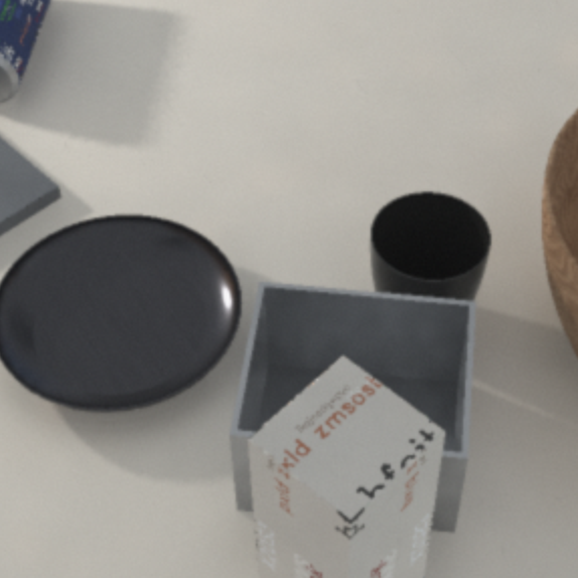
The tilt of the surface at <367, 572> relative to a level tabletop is 90°.
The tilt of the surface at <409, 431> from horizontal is 0°.
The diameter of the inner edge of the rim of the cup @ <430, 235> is 7.1 centimeters.
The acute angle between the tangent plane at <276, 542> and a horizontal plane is 90°.
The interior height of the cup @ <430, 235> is 8.0 centimeters.
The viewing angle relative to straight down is 40°.
